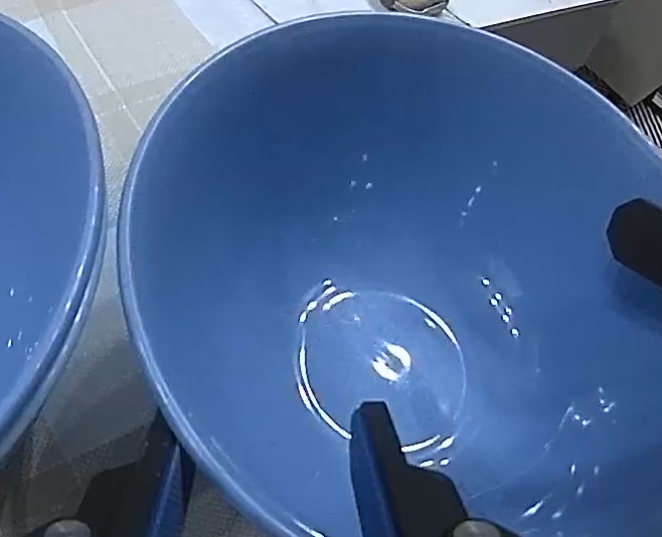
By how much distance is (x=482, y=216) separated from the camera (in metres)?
0.25

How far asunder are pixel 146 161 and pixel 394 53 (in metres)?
0.11

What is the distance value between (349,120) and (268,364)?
9.5cm

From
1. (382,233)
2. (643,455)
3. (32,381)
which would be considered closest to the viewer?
(32,381)

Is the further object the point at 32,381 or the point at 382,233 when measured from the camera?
the point at 382,233

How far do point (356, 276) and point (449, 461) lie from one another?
80mm

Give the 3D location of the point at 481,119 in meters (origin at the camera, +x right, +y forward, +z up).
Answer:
(0.061, 0.236, 0.059)

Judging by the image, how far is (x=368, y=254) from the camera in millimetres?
244

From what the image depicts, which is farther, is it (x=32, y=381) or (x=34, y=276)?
(x=34, y=276)

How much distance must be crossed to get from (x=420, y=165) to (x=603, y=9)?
95.7 centimetres

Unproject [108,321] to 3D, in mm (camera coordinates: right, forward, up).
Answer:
(-97, 255, -23)

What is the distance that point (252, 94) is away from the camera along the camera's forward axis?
0.20 metres

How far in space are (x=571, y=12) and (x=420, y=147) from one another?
828 millimetres

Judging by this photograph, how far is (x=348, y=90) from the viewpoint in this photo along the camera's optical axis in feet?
0.73

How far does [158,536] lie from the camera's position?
0.09 m

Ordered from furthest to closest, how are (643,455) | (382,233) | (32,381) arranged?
(382,233) → (643,455) → (32,381)

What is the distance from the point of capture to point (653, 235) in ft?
0.60

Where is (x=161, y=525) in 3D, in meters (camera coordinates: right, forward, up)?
(-0.027, 0.091, -0.042)

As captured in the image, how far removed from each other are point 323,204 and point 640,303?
0.12 m

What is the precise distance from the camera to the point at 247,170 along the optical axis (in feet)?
0.66

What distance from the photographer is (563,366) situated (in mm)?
220

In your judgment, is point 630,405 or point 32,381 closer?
point 32,381

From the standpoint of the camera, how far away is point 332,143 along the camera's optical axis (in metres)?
0.23
